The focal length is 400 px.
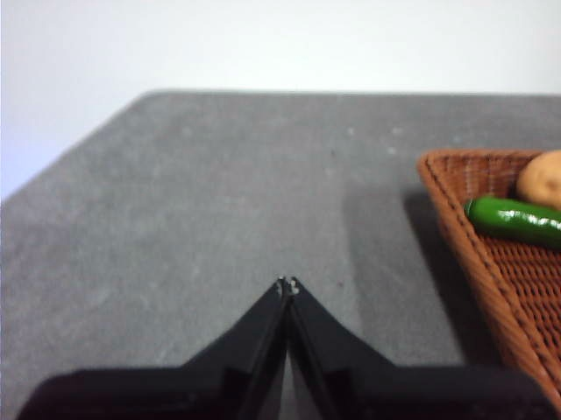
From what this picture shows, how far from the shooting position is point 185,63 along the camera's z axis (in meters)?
0.735

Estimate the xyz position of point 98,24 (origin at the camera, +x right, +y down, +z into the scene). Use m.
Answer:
(-0.332, -0.329, 0.704)

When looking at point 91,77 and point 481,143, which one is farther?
point 91,77

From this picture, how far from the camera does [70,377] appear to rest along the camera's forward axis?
0.183 feet

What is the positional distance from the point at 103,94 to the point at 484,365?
0.773m

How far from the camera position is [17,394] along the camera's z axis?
0.762 feet

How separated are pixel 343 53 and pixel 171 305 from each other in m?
0.583

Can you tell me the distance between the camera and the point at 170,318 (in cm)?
28.1

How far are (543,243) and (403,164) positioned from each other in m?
0.195

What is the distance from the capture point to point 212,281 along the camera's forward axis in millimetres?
313

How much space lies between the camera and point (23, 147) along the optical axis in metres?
0.820

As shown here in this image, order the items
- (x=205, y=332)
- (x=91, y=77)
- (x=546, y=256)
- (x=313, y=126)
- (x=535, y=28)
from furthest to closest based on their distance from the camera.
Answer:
(x=91, y=77), (x=535, y=28), (x=313, y=126), (x=546, y=256), (x=205, y=332)

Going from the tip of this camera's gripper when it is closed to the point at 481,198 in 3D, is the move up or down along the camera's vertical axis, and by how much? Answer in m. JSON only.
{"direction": "up", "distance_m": 0.038}

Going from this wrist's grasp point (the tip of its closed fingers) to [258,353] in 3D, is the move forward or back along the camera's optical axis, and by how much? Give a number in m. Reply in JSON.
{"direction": "back", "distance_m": 0.049}

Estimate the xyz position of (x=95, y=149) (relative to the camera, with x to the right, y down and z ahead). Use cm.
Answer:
(-25.8, -8.3, 53.7)

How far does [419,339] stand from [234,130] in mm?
414

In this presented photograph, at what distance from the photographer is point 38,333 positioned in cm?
27.1

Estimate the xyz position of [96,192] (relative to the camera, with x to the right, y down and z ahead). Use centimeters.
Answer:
(-20.7, -1.9, 43.5)

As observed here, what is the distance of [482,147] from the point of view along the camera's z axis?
0.528 meters

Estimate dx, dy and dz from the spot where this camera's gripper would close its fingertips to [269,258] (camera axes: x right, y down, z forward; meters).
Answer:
(-0.015, 0.014, 0.204)

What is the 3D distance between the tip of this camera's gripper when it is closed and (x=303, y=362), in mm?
40

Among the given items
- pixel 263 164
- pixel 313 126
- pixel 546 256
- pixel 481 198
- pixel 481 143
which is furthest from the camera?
pixel 313 126

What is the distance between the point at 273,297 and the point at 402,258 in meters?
0.246

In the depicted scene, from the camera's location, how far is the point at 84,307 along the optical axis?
0.956ft

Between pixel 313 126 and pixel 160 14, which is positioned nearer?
pixel 313 126

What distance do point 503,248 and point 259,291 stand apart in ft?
0.672

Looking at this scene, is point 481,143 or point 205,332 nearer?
point 205,332
